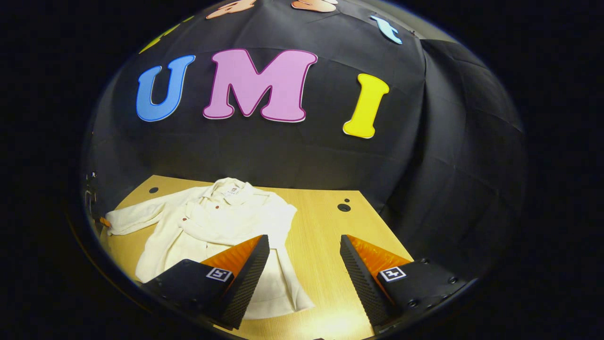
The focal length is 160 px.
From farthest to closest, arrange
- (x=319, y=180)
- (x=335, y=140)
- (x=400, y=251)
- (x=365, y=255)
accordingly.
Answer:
(x=319, y=180) → (x=335, y=140) → (x=400, y=251) → (x=365, y=255)

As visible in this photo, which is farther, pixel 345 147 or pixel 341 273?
pixel 345 147

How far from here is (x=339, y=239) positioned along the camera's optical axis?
1.364 feet

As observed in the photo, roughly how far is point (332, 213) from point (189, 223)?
487 millimetres

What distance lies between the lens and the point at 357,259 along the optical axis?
92mm

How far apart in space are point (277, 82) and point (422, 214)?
918 mm

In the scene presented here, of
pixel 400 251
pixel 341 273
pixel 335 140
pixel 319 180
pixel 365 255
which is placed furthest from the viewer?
pixel 319 180

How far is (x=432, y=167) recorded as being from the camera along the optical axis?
561mm

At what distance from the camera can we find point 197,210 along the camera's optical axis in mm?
353

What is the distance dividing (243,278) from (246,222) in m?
0.365

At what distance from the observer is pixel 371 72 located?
0.450 meters

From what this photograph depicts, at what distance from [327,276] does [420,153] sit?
0.793m

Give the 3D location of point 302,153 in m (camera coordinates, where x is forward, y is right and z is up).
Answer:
(0.587, -0.003, 0.091)

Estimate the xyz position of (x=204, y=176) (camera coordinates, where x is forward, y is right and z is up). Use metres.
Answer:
(0.575, -0.442, -0.013)

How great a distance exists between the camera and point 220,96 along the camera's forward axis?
389 millimetres

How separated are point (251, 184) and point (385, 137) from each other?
0.665 meters

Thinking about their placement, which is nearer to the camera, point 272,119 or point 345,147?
point 272,119

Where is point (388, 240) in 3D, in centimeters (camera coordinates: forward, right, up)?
(40.4, 28.7, -25.5)

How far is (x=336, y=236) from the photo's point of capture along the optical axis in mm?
429

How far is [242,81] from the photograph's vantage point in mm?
379

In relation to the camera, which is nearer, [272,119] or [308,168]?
[272,119]

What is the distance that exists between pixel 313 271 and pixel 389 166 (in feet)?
2.213

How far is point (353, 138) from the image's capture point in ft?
1.929
